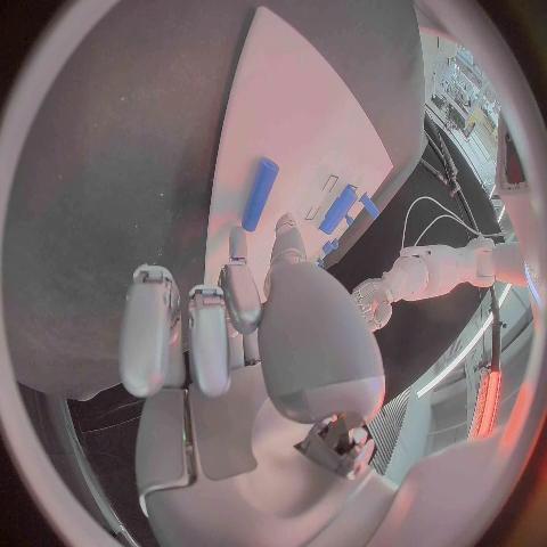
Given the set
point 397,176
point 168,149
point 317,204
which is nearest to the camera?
point 168,149

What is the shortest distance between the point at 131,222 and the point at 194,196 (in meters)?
0.05

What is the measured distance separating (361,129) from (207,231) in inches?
7.56

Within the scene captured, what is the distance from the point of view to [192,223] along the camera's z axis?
0.12 m

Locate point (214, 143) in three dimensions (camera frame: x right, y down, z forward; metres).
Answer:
(-0.034, -0.066, 0.081)

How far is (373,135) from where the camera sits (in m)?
0.14

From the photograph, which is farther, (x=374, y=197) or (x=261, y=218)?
(x=374, y=197)

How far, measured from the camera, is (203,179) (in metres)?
0.10

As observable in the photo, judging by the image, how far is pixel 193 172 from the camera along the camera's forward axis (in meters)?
0.09

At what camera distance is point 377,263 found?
0.74 meters

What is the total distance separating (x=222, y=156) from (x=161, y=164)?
39 millimetres

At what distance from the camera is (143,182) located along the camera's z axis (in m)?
0.07

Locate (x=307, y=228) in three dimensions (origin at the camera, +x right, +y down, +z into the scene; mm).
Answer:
(60, -55, 230)

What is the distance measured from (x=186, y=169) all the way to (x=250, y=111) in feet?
0.16

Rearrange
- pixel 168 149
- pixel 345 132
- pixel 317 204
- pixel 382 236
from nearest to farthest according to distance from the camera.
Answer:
pixel 168 149
pixel 345 132
pixel 317 204
pixel 382 236

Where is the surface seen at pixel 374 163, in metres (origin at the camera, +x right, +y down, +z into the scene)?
(0.180, -0.149, 0.200)

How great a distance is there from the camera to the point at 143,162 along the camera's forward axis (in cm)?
6.1

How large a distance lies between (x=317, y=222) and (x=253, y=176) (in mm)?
133

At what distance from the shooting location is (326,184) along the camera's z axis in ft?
0.54

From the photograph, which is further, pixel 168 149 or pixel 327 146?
pixel 327 146

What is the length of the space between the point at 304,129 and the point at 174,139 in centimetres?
9.5

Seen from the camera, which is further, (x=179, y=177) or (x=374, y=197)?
(x=374, y=197)

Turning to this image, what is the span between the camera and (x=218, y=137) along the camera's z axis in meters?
0.08
